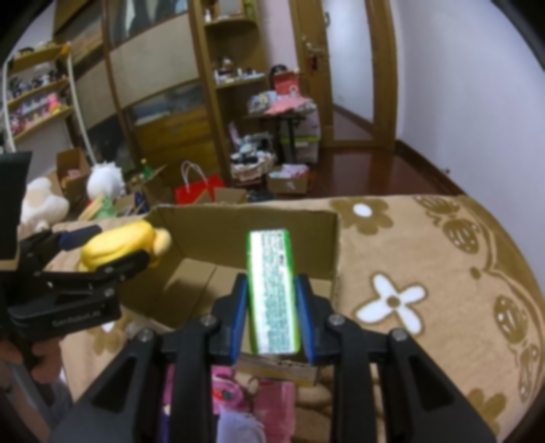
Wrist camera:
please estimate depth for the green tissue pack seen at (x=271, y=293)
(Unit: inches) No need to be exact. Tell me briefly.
I'd estimate 4 inches.

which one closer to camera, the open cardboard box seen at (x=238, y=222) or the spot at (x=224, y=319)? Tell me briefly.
The nearer one is the spot at (x=224, y=319).

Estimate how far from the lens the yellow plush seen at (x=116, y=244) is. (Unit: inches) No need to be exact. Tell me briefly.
The yellow plush seen at (x=116, y=244) sits about 6 inches away.

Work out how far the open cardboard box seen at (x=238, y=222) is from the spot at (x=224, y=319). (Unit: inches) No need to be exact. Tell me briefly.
Somewhere around 7 inches.

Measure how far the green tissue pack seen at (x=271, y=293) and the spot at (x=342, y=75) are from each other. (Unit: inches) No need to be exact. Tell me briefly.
Looks like 77 inches.

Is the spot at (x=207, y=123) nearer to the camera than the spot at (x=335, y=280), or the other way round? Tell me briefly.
The closer one is the spot at (x=335, y=280).

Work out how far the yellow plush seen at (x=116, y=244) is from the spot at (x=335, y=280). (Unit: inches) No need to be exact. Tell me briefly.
Roughly 7 inches.

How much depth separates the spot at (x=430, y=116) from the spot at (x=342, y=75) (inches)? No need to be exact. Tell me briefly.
The spot at (x=342, y=75) is 12 inches farther back.

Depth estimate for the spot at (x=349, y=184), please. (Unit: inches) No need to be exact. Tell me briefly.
Maybe 53 inches.

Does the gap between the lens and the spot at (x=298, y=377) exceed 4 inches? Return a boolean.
true

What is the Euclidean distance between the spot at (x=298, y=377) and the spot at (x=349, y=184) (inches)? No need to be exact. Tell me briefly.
Looks like 54 inches.

